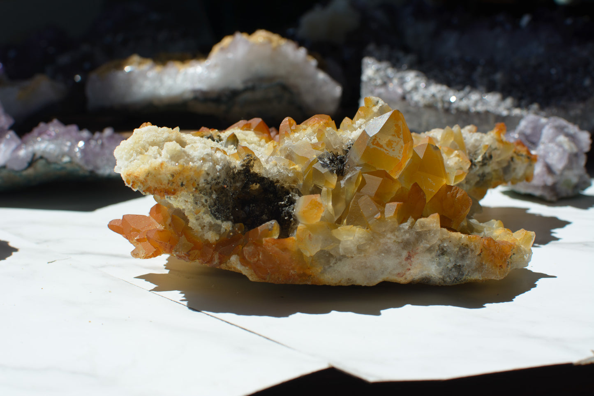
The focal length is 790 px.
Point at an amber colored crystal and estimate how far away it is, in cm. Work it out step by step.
Location: (384, 144)
Opposite edges: (353, 165), (406, 125)
Size in the image = √((406 - 353)² + (165 - 125)²) = 66 px
Real size ≈ 1.9 cm
Depth = focal length · real size / size in the image = 790 · 1.9 / 66 = 22.7 cm
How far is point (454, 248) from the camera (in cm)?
22.7
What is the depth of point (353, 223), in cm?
22.5
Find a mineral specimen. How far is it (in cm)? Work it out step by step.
Location: (320, 201)
Opposite edges: (126, 184), (533, 234)
Size in the image = √((533 - 126)² + (234 - 184)²) = 410 px
Real size ≈ 11.8 cm
Depth = focal length · real size / size in the image = 790 · 11.8 / 410 = 22.7 cm
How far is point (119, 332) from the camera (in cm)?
20.7
